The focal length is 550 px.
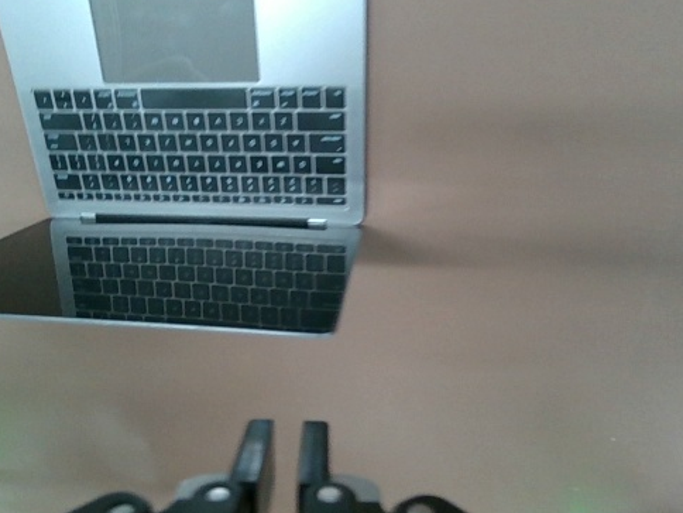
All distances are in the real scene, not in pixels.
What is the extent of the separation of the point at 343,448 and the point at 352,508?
0.524m

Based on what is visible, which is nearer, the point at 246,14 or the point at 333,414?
the point at 246,14

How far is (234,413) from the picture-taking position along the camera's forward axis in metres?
0.605

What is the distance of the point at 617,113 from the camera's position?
1.424 ft

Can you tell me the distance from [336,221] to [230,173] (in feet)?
0.336

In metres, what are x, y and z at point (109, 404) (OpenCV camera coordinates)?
(-0.268, 0.171, 0.621)

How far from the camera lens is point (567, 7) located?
15.96 inches

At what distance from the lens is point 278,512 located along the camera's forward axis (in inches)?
26.28

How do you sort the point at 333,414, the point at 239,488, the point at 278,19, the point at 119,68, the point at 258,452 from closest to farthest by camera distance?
the point at 239,488, the point at 258,452, the point at 278,19, the point at 119,68, the point at 333,414

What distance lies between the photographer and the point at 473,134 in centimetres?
45.1

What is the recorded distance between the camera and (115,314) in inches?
12.70

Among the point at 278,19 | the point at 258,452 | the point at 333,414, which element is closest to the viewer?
the point at 258,452

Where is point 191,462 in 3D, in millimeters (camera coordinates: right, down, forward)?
(-180, 247, 647)

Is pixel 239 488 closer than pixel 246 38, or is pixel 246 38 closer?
pixel 239 488

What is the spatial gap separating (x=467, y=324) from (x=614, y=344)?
0.138 meters

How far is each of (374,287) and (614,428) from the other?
291mm

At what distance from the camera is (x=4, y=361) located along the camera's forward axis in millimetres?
611

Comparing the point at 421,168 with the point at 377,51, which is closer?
the point at 377,51

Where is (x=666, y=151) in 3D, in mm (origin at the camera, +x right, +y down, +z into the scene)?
(261, -84, 443)

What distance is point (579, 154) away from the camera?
0.450 metres

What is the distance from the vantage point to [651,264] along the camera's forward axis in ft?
1.591

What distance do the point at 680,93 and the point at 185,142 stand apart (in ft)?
1.310

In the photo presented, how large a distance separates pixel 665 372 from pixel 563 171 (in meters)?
0.233
